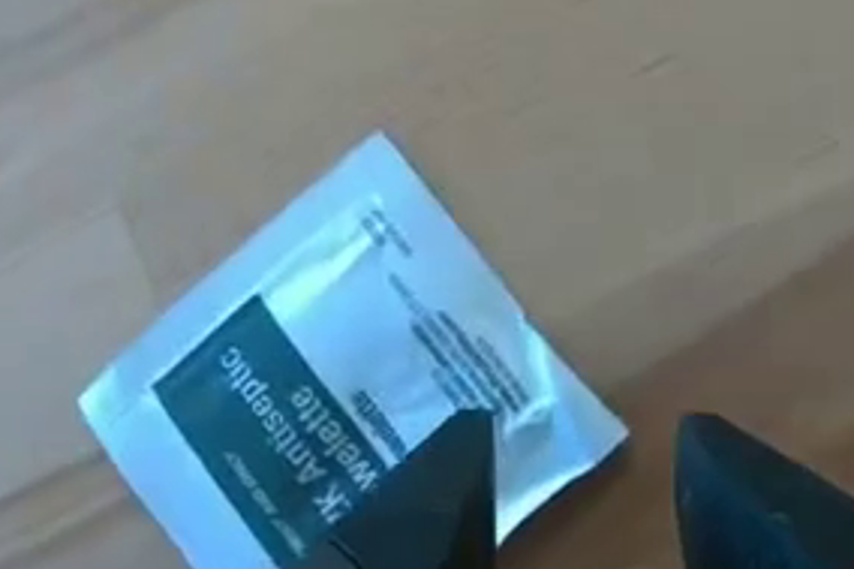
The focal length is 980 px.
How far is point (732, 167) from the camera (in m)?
0.124
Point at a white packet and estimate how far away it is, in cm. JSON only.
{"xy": [353, 332], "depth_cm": 13.0}
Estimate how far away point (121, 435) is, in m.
0.134
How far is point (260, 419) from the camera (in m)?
0.131
